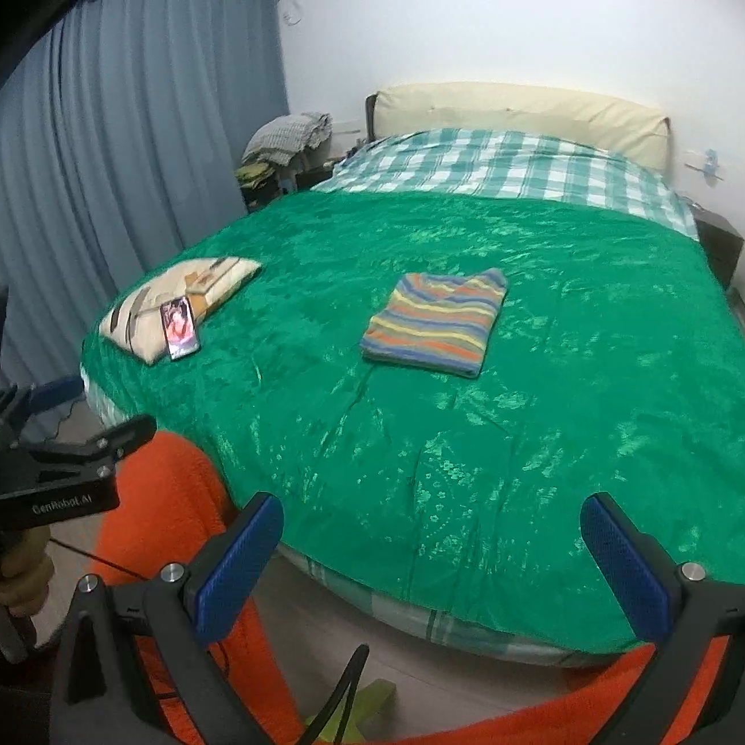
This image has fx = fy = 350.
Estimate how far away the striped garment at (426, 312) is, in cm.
61.1
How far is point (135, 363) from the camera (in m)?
0.610
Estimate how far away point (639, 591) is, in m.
0.069
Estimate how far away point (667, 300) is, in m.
0.599
